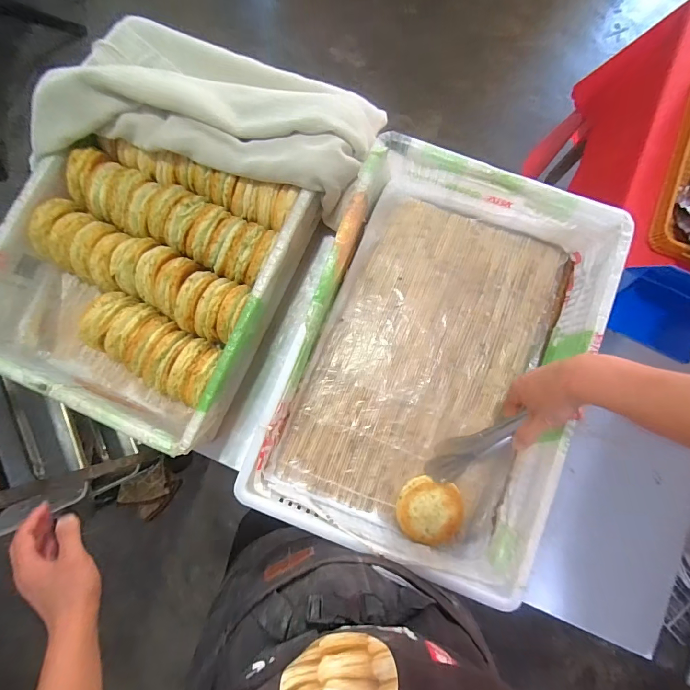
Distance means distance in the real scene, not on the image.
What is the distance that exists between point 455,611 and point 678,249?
772 mm

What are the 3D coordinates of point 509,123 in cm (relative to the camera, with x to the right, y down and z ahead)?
(72.4, -97.8, 166.6)

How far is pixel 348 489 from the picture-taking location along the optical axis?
615mm

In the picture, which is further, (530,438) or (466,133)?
(466,133)

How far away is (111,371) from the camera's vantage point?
2.124 feet

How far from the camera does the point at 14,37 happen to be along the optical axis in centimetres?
151.7

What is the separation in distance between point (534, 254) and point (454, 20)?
1462 millimetres

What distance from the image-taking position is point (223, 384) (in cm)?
55.6

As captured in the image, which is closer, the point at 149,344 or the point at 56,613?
the point at 56,613

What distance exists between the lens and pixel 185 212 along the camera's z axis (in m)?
0.59

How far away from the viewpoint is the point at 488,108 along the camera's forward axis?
166.0cm

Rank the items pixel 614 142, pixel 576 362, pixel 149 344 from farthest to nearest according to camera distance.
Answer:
pixel 614 142 → pixel 149 344 → pixel 576 362

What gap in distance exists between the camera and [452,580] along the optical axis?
1.658 feet

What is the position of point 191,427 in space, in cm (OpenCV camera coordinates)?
(-21.5, 11.6, 53.0)

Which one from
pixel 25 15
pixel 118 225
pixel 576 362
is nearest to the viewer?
pixel 576 362

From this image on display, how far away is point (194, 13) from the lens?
1.75m

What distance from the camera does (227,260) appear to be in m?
0.60

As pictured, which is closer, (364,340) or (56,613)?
(56,613)

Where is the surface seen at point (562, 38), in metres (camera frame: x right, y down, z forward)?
(0.921, -1.298, 1.596)

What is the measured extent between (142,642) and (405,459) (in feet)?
4.75

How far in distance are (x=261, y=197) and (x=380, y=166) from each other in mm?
195

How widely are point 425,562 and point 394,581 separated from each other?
112 mm

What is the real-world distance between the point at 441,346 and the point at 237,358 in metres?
0.34
